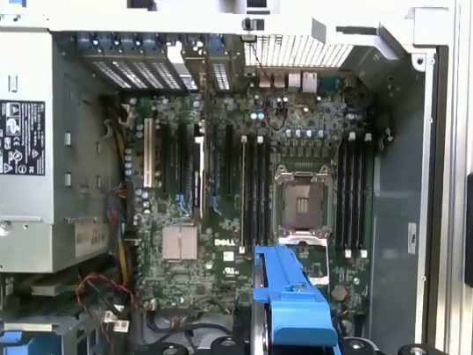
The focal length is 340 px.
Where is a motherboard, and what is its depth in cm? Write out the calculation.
Pixel: (231, 173)
Edges: (130, 193), (371, 196)
Size in the image = sqrt((371 - 130)^2 + (196 - 193)^2) = 241 px
True size: about 31.4 cm
Distance = focal length * true size / size in the image = 340 * 31.4 / 241 = 44.3 cm
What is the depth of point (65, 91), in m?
0.315
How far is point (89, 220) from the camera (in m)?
0.368
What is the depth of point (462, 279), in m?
0.482
